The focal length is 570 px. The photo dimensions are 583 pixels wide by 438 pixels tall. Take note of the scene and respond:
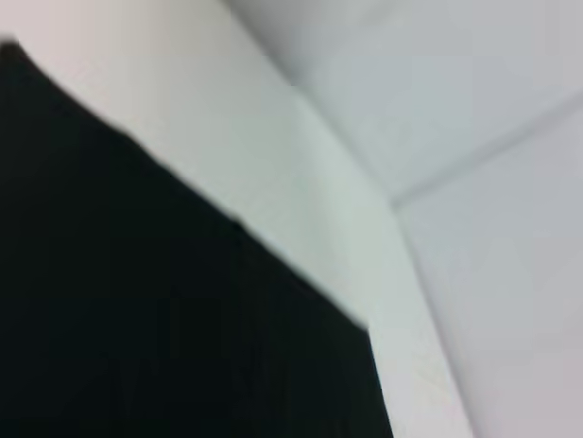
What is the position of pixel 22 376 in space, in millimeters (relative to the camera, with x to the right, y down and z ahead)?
(-129, 76, 276)

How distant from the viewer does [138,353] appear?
0.351 metres

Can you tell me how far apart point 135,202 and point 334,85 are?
2.224 feet

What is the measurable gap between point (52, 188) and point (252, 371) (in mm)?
206

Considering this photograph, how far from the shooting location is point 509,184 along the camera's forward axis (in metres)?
1.102

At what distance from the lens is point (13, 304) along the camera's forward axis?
29.1 centimetres

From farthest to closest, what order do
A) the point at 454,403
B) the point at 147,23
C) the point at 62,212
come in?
1. the point at 454,403
2. the point at 147,23
3. the point at 62,212

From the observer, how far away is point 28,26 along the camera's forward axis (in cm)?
41.3

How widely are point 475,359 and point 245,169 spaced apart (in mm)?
613

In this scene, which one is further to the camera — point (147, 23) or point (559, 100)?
point (559, 100)

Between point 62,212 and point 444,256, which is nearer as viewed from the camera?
point 62,212

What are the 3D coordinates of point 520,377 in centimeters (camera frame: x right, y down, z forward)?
(37.7, 26.3, 96.2)

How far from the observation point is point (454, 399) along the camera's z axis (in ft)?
3.115

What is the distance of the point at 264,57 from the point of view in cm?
88.8

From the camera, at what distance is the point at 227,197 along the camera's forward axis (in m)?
0.563

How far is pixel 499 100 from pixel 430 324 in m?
0.436

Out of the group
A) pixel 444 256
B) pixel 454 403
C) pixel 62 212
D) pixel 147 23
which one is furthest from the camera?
pixel 444 256

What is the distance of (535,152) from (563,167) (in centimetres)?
6.2

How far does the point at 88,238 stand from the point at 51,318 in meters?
0.067

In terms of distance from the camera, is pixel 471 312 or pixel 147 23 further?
pixel 471 312

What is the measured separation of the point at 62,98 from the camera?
405 mm

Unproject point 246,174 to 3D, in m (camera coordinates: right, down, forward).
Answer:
(-0.049, -0.048, 0.626)

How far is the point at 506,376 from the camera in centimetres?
97.3
